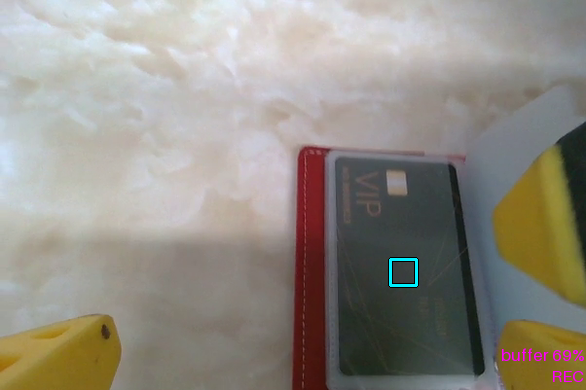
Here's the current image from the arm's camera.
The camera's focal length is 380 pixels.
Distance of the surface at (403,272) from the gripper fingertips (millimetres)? 65 millimeters
